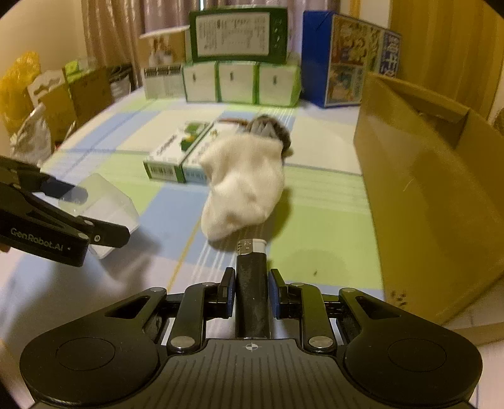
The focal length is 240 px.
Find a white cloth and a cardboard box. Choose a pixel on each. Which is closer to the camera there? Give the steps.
White cloth: at (242, 165), depth ≈ 20.1 cm
Cardboard box: at (342, 47), depth ≈ 37.0 cm
Depths: 20.1 < 37.0
Closer to the camera: white cloth
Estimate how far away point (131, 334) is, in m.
0.06
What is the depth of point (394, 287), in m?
0.16
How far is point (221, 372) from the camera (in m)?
0.05
